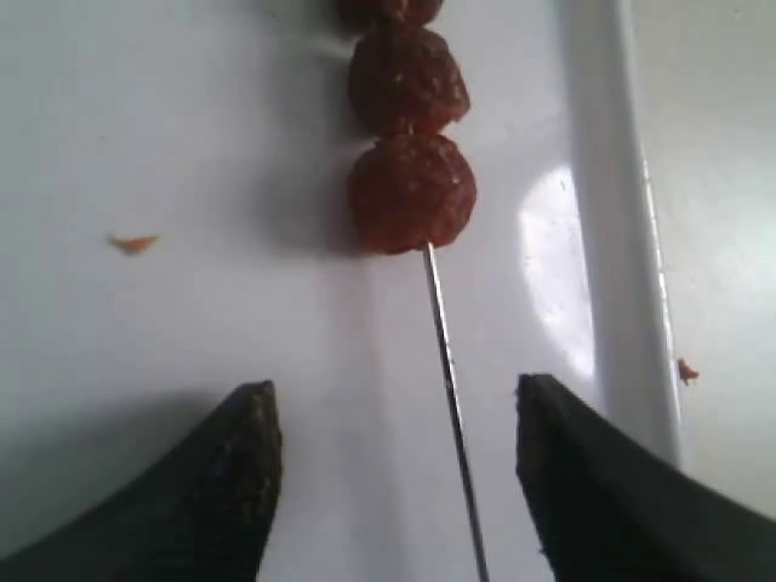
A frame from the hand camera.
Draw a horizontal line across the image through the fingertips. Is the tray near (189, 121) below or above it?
The tray near (189, 121) appears above the fingertips in the image.
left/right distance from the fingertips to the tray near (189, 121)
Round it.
The lateral offset of the tray from the gripper fingertips is 4 cm left.
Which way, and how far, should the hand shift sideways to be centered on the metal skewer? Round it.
Seen from the wrist camera, the metal skewer is offset from the fingertips by 1 cm right.
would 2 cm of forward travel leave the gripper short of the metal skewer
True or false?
true
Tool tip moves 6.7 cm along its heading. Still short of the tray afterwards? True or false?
false
